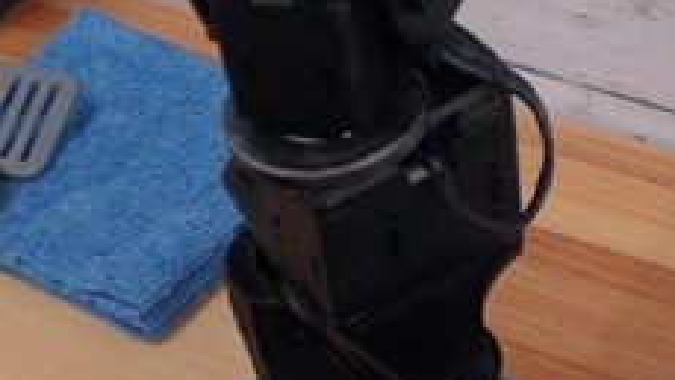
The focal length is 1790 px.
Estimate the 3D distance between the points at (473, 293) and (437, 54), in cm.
4.9
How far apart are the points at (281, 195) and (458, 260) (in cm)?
4.0
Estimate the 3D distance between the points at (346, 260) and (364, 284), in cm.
0.8
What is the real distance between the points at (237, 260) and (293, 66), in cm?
8.8
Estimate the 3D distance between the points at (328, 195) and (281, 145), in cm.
1.3
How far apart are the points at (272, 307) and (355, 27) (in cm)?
9.9
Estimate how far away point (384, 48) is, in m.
0.33
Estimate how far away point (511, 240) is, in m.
0.37
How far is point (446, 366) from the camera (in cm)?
35.1
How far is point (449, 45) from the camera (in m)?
0.35
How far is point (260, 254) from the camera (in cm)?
40.5
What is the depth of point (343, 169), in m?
0.33
